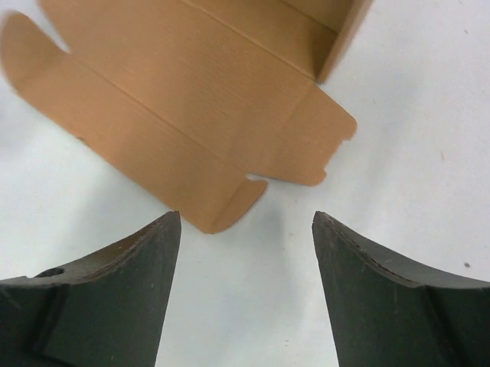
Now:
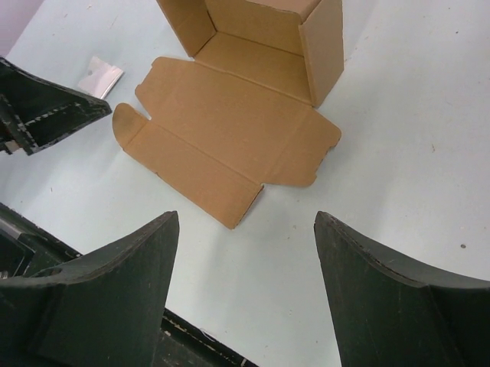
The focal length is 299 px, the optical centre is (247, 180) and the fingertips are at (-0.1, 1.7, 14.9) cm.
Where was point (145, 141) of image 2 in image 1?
[60, 84]
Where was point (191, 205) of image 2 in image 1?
[143, 194]
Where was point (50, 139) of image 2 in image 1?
out of view
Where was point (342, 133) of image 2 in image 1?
[358, 124]
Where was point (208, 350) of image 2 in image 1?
out of view
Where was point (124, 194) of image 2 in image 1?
[22, 164]
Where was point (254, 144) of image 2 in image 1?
[238, 119]
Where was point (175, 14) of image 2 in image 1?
out of view
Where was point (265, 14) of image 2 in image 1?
out of view
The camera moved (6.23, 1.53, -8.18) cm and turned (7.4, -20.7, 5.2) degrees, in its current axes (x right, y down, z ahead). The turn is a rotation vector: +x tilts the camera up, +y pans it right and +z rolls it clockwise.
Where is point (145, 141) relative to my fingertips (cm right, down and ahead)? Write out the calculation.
Match in image 1: (60, 84)
Lens distortion: small
Corrected for the turn = (60, 84) rotated by (-7.4, 20.7, -5.2) degrees = (185, 145)
Disparity in x = 185 - 145 = 40 px
Pixels from centre = 185 - 247 = -62 px
Depth = (focal length * move right - pixels from centre * move ahead) / disparity = (299 * 6.23 - (-62) * (-8.18)) / 40 = (1862.77 - 507.16) / 40 = 1355.61 / 40 = 33.9 cm
Right of the camera = (x - centre x) * depth / focal length = (145 - 247) * 33.9 / 299 = -11.6 cm
Down from the camera = (y - centre y) * depth / focal length = (141 - 180) * 33.9 / 299 = -4.4 cm
From the fingertips = (right, down, depth) - fingertips = (-11.6, -4.4, 33.9) - (-0.1, 1.7, 14.9) = (-11.5, -6.1, 19.0) cm
Between the fingers? no
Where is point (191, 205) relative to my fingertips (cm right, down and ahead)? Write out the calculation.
Match in image 1: (143, 194)
Lens distortion: small
Corrected for the turn = (143, 194) rotated by (-7.4, 20.7, -5.2) degrees = (258, 236)
Disparity in x = 258 - 191 = 67 px
Pixels from centre = 258 - 247 = 11 px
Depth = (focal length * move right - pixels from centre * move ahead) / disparity = (299 * 6.23 - 11 * (-8.18)) / 67 = (1862.77 - (-89.98)) / 67 = 1952.75 / 67 = 29.1 cm
Right of the camera = (x - centre x) * depth / focal length = (191 - 247) * 29.1 / 299 = -5.5 cm
Down from the camera = (y - centre y) * depth / focal length = (205 - 180) * 29.1 / 299 = 2.4 cm
From the fingertips = (right, down, depth) - fingertips = (-5.5, 2.4, 29.1) - (-0.1, 1.7, 14.9) = (-5.4, 0.7, 14.2) cm
Between the fingers? no
